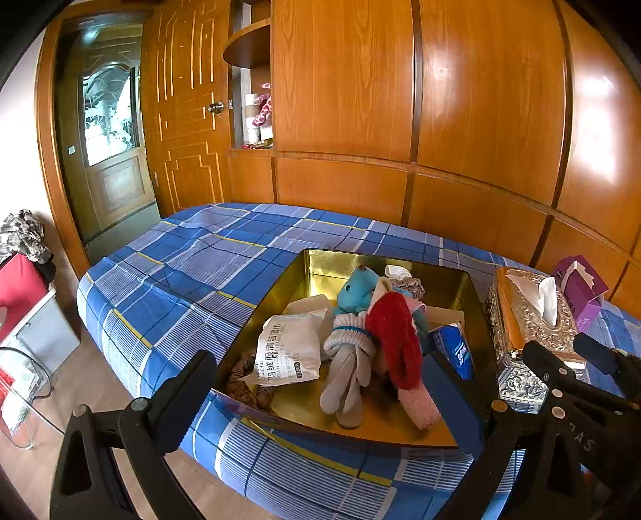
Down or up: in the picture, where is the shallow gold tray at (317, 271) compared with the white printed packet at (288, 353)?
Up

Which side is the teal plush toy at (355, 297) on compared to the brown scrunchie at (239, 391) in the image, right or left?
Right

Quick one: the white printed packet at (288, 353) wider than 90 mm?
No

